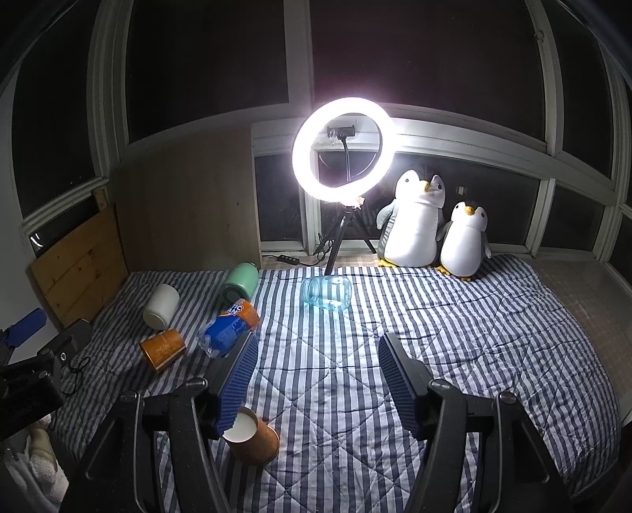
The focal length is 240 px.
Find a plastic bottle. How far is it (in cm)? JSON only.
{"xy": [330, 293], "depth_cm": 52.5}
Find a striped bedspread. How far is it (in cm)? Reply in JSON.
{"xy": [492, 334], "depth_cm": 42.0}
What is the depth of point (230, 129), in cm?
54.2
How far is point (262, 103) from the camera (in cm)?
53.5
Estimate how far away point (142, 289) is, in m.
0.624
